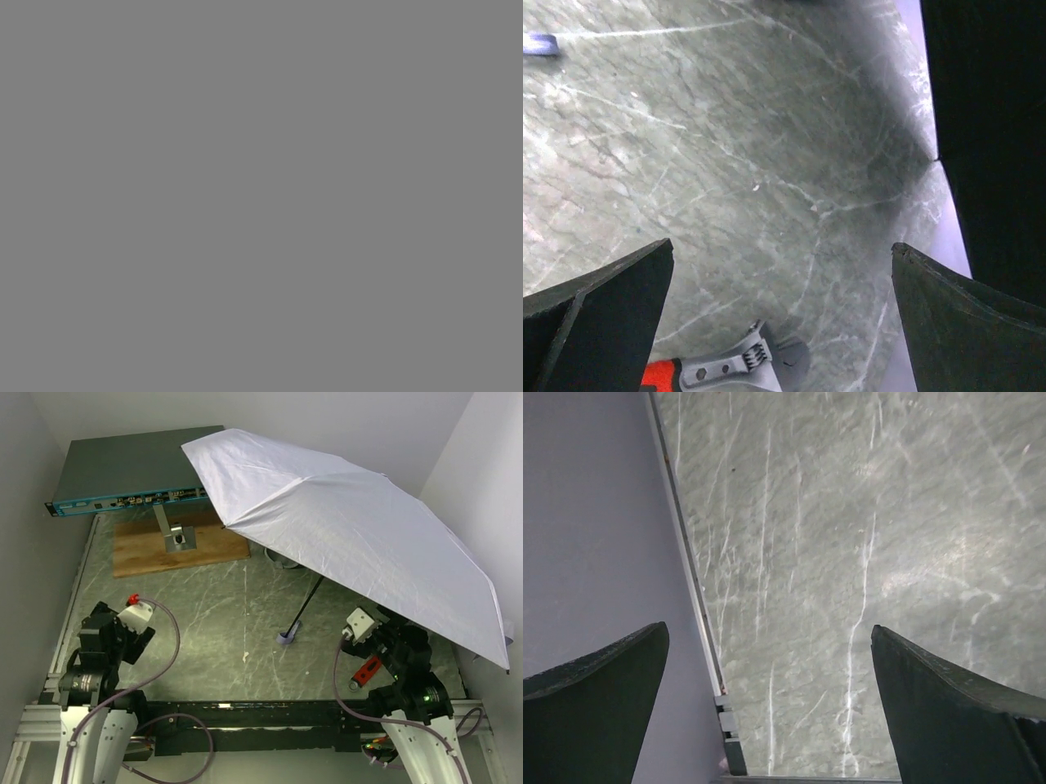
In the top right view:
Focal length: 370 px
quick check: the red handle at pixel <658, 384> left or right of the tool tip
Left for the red handle at pixel <658, 384>.
